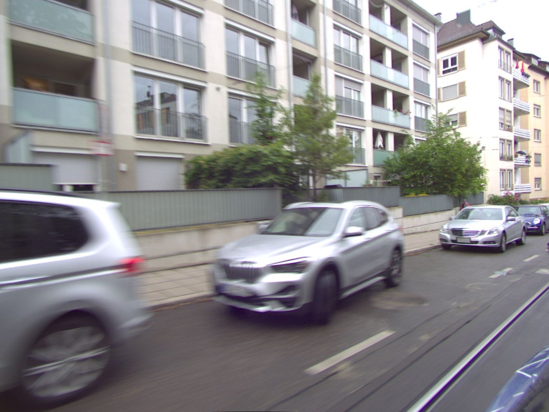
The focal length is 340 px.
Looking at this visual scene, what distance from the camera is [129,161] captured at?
11.2 m

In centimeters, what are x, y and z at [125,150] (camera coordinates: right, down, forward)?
(-499, -178, 1106)

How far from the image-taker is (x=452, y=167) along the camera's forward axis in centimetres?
1931

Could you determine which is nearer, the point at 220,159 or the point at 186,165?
the point at 220,159

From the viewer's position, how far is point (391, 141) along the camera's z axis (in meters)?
23.9

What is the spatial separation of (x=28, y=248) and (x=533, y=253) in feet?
41.4

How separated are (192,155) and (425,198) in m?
11.8

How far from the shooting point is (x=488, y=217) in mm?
11945

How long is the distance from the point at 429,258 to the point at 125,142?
10020mm

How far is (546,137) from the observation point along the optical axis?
4354 cm

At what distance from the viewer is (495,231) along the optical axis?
11.2 metres

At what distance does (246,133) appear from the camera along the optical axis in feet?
49.3

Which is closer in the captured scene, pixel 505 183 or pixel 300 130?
pixel 300 130

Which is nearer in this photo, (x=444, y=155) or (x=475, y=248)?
(x=475, y=248)

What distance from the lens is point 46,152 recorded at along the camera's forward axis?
32.2 feet

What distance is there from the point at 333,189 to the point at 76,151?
8.95 m

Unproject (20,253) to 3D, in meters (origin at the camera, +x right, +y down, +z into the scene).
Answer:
(-1.89, 0.34, 2.43)

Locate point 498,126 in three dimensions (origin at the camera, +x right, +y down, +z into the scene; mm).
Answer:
(20310, -6993, 32319)

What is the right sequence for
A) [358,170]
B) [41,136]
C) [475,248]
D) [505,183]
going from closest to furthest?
1. [41,136]
2. [475,248]
3. [358,170]
4. [505,183]

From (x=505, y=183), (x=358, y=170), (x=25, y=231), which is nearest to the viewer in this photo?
(x=25, y=231)

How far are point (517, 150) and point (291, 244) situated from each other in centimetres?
4274

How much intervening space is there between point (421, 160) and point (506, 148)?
1829cm

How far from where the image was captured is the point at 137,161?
11573mm
